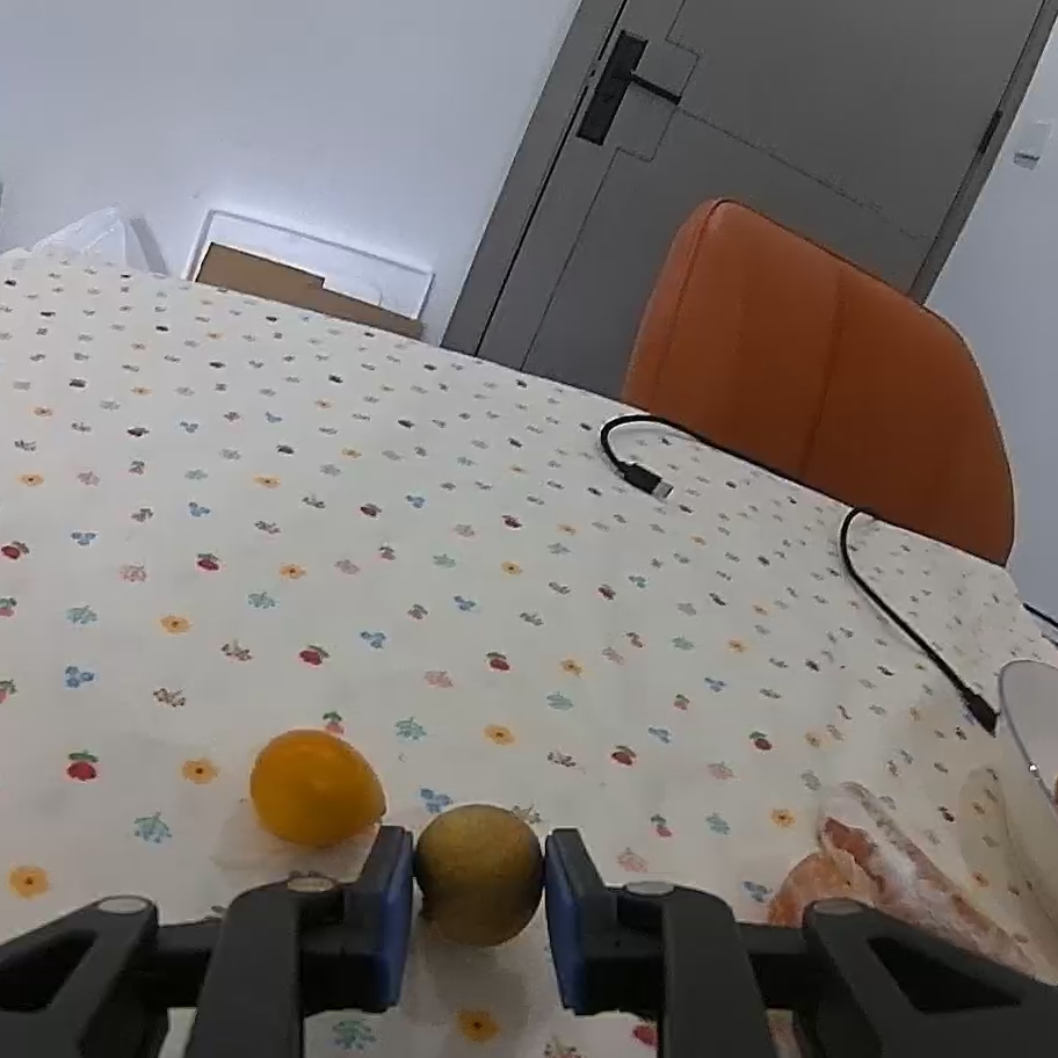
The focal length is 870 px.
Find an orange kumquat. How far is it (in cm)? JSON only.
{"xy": [316, 788], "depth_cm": 16.9}
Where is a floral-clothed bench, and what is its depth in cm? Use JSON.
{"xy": [29, 521], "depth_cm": 22.7}
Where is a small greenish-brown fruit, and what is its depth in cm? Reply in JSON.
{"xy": [478, 875], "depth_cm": 13.8}
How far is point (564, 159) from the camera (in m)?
1.453
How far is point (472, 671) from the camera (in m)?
0.249
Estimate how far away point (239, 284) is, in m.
1.521
